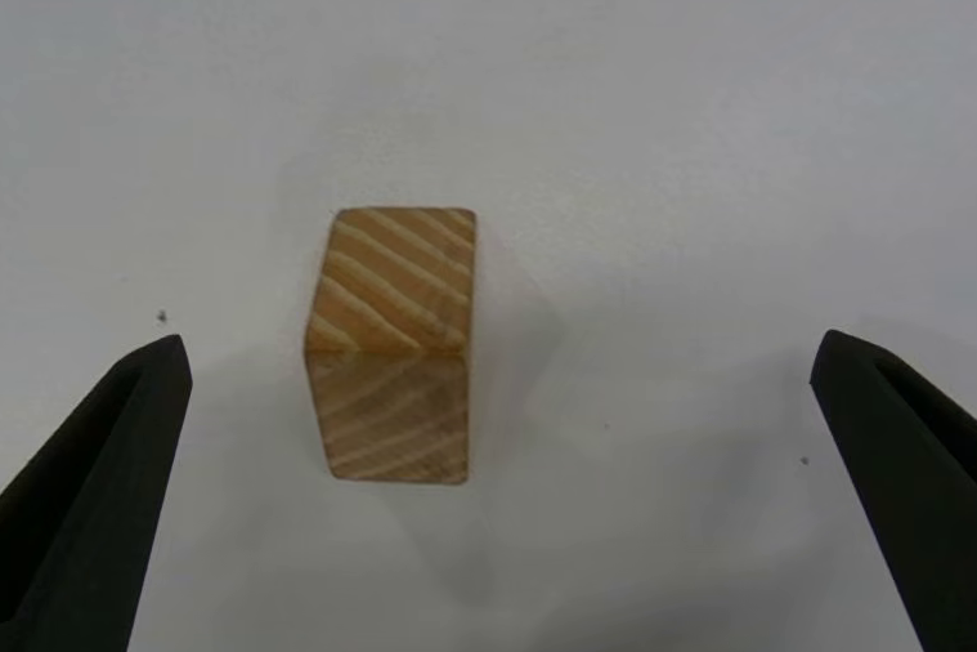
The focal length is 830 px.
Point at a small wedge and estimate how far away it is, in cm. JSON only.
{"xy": [394, 343], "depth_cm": 12.4}
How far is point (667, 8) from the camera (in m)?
0.14
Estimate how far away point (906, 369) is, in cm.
10.9
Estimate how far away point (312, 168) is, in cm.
14.6
